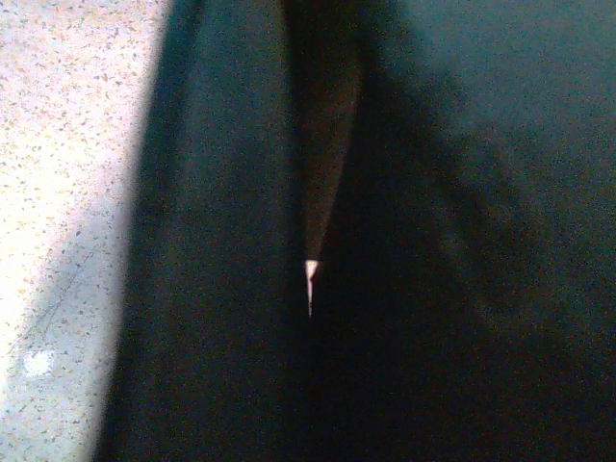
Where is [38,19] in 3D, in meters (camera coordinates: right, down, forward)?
(-0.195, -0.153, 0.270)

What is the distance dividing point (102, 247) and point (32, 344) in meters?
0.096

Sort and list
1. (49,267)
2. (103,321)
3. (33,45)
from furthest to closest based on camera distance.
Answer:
(103,321), (49,267), (33,45)

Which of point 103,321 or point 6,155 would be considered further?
point 103,321

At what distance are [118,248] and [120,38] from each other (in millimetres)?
168

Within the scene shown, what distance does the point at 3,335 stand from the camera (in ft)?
0.969

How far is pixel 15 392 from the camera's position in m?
0.305

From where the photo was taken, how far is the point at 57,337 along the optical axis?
0.309m

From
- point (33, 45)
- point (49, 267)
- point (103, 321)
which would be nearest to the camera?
point (33, 45)

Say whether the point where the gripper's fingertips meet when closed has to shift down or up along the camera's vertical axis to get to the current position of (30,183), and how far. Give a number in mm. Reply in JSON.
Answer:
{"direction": "up", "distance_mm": 70}

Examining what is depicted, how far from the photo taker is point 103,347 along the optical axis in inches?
12.77

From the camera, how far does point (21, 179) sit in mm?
282

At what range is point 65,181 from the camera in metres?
0.293

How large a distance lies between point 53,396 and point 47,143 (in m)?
0.211

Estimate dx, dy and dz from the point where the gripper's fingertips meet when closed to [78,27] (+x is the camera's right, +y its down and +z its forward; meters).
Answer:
(-0.174, -0.187, 0.186)

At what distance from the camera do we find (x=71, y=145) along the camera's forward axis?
0.953ft

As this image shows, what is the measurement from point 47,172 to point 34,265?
2.93 inches

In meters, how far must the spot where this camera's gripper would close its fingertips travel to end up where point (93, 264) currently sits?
0.282

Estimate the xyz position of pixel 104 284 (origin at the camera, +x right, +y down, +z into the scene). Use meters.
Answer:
(-0.173, 0.046, 0.316)

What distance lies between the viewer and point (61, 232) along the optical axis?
0.977 ft

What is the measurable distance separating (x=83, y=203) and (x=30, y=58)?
0.111 m

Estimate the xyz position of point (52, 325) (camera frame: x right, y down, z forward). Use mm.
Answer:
(-211, 79, 307)

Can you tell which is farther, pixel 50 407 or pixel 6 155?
pixel 50 407

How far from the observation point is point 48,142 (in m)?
0.284

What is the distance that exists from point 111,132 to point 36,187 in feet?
0.230

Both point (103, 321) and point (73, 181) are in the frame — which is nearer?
point (73, 181)
